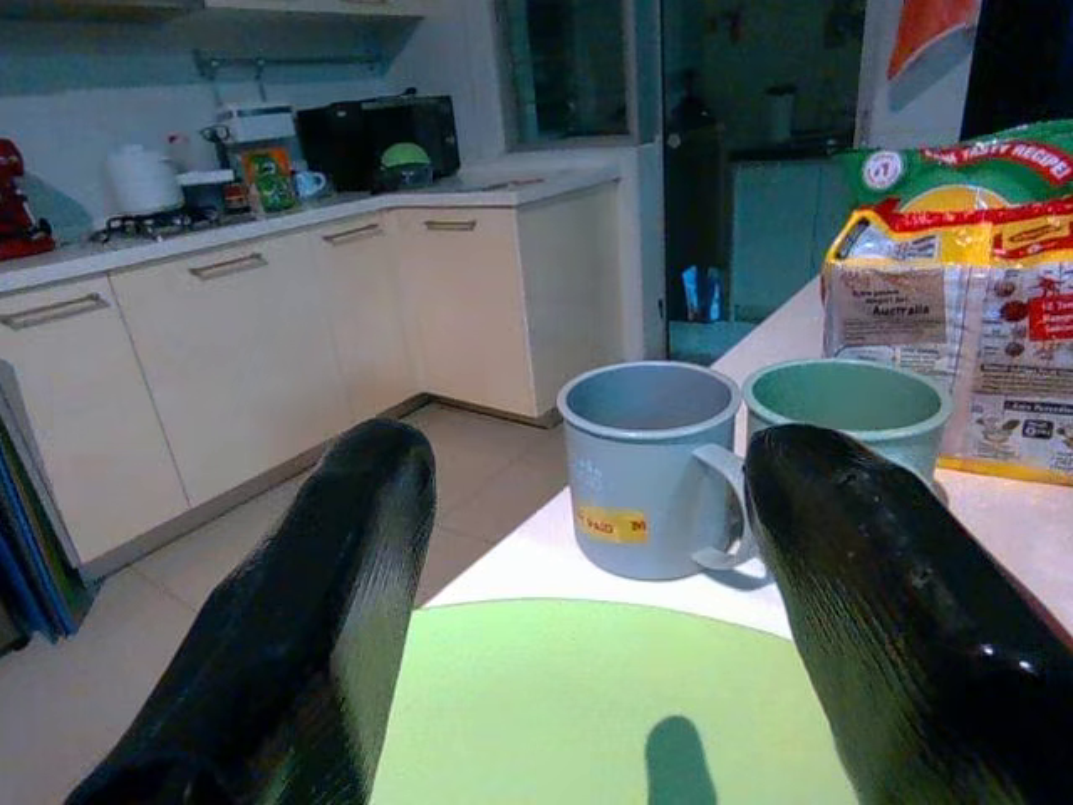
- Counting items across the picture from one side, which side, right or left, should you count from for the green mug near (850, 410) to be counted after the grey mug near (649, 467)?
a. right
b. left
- b
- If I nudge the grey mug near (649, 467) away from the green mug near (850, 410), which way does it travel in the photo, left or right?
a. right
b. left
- b
